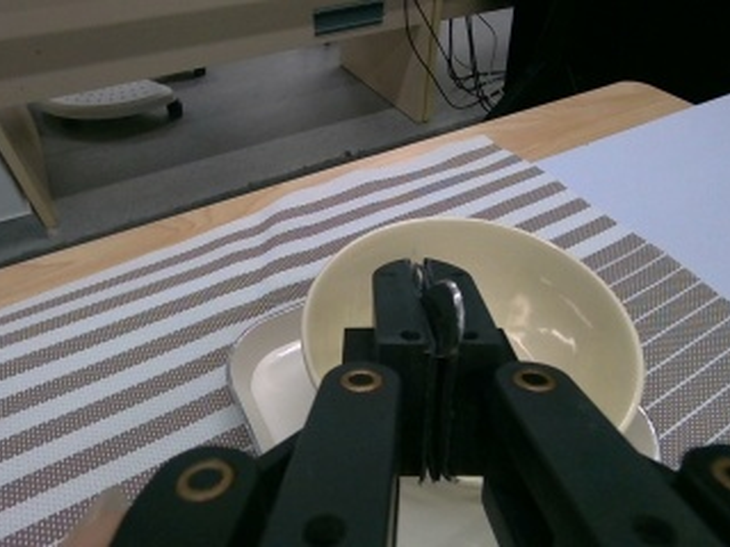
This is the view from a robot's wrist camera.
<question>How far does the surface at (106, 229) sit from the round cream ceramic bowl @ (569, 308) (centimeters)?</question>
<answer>128.1 centimeters or so.</answer>
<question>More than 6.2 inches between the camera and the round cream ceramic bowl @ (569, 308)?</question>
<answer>yes</answer>
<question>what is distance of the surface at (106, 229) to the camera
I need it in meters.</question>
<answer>Depth: 1.246 meters.</answer>
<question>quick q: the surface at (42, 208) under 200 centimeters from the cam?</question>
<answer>yes</answer>
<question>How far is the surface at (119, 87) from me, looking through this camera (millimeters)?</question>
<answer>The surface at (119, 87) sits about 1553 millimeters away.</answer>
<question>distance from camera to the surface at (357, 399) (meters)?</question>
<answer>Looks like 0.068 meters.</answer>
